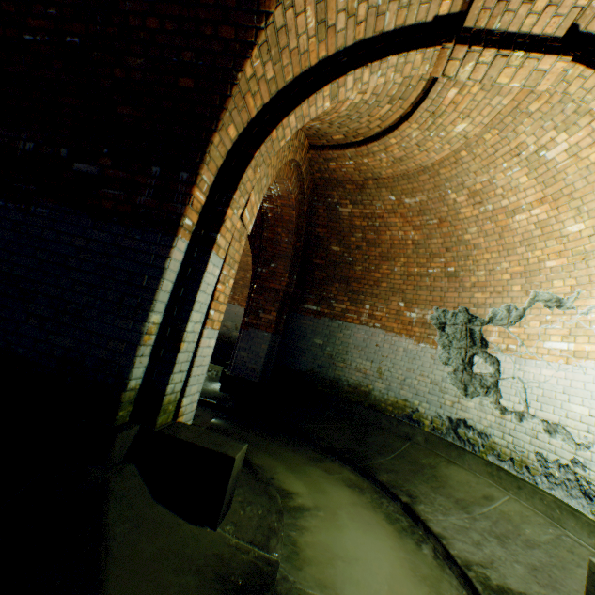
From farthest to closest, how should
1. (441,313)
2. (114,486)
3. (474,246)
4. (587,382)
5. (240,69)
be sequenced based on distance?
(441,313) → (474,246) → (587,382) → (240,69) → (114,486)

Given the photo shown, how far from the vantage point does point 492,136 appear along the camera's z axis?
3820 mm

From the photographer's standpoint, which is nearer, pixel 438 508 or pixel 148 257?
pixel 148 257

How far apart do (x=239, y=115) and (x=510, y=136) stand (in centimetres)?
332

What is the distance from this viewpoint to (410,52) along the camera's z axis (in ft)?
9.10

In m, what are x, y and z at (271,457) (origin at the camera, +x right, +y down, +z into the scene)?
(-0.38, 2.28, 4.28)

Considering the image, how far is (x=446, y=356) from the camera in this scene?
5.52m

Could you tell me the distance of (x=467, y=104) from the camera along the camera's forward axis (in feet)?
11.1

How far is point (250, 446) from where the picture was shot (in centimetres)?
445

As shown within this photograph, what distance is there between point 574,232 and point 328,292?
440 centimetres

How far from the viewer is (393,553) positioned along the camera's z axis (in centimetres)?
286

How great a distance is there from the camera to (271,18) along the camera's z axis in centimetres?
221

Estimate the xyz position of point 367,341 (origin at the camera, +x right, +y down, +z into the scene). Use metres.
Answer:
(1.53, 0.97, 6.64)

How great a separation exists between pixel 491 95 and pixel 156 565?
16.3 ft

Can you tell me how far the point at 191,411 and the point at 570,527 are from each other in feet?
13.7

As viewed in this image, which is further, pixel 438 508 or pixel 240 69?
pixel 438 508

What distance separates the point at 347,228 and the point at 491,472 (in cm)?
490

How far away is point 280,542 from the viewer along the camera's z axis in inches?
94.7

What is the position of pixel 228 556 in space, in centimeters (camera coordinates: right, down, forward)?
(-48, 181, 209)

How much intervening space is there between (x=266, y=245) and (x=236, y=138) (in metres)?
3.92

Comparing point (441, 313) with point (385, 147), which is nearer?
point (385, 147)

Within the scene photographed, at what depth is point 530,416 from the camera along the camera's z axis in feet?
13.3

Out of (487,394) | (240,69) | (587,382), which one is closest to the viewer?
(240,69)
